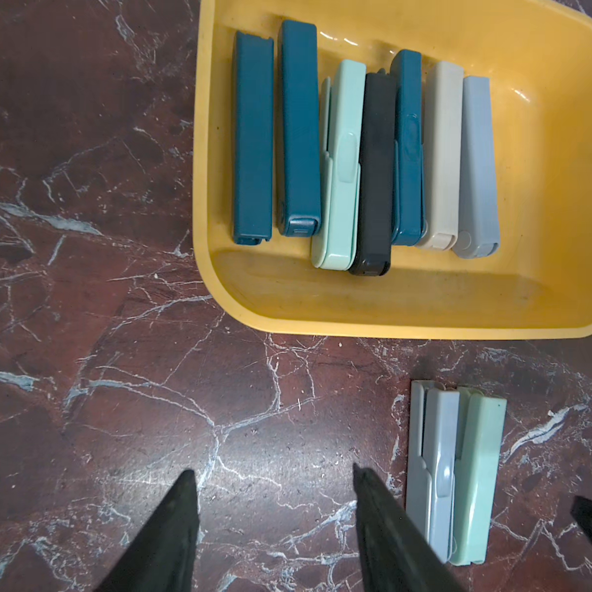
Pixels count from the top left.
(1) How close are the fingertips to the yellow tray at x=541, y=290, distance-wise? [cm] Round it. Format: JSON
Solution: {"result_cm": 35}
